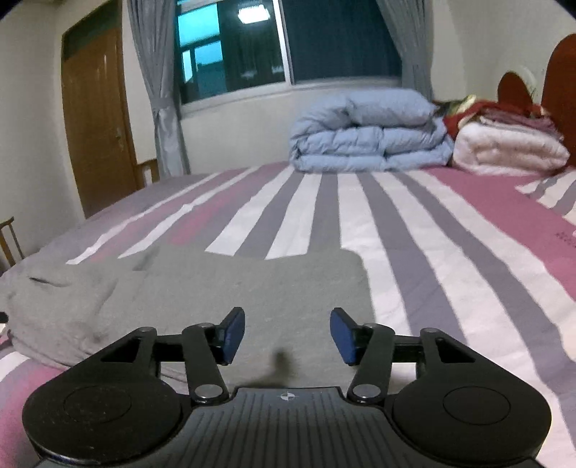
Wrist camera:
**What's the range from the camera to the surface at (269, 66)? A rough figure will do.**
147 cm

**Depth of the surface at (177, 117) from the viewer? A rough figure will do.**
159 cm

**Please identify which of the surface at (410, 134) and the surface at (442, 84) is nearest the camera.**
The surface at (410, 134)

**How far is the surface at (307, 161) from where the picture was taken? A rough figure will do.**
81 cm

**Work out how far the surface at (210, 192) is from the camera's viewpoint. A rough figure will do.**
80 cm

